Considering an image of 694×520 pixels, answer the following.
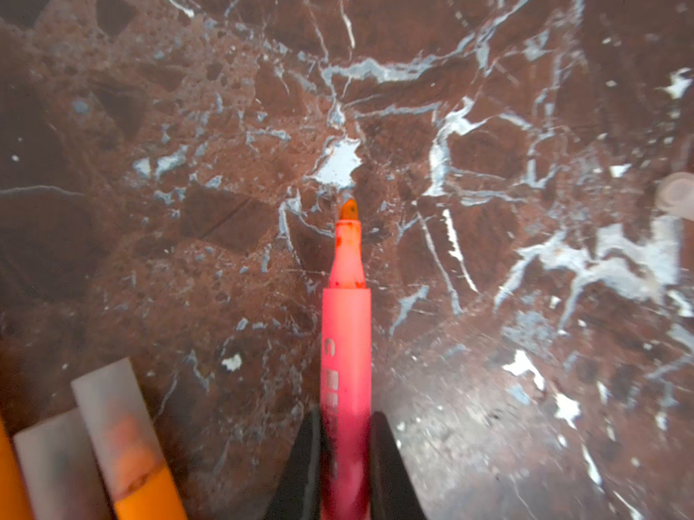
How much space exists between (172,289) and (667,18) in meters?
0.238

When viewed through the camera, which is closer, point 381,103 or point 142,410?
point 142,410

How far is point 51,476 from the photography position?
92 millimetres

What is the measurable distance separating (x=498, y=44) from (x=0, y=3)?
0.625 ft

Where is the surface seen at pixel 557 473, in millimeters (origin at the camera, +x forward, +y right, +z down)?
(119, 80, 75)

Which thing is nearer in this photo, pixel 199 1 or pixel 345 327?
pixel 345 327

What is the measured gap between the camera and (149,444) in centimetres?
9.9

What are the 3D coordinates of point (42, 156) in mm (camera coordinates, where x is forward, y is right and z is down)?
(109, -107, -34)

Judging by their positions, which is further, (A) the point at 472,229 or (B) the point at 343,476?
(A) the point at 472,229

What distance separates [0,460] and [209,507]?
0.206 ft

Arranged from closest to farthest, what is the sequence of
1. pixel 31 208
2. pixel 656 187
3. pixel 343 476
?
pixel 343 476, pixel 31 208, pixel 656 187

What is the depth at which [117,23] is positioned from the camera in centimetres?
11.5

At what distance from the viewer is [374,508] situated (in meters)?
0.064

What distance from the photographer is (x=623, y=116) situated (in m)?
0.133

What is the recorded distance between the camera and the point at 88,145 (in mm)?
110

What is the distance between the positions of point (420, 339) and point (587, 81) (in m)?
0.127

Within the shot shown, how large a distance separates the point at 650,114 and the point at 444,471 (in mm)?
165

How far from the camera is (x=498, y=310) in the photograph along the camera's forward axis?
0.121m

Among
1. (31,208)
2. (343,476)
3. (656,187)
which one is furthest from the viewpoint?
(656,187)

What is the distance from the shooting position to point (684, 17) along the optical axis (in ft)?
0.460

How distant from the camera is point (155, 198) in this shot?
0.365 feet

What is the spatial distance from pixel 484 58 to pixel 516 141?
35 mm

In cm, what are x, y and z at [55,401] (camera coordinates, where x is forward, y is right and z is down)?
(10.4, -9.7, 4.4)
